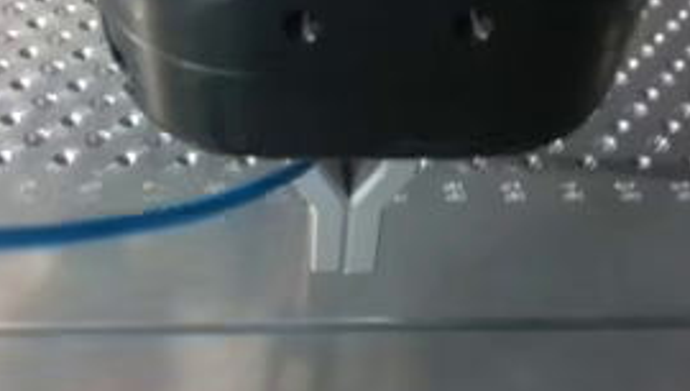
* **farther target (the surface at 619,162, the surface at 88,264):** The surface at 619,162.
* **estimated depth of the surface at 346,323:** 21.7 centimetres.
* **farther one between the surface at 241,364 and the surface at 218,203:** The surface at 218,203.
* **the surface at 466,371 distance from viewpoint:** 21.0 centimetres.
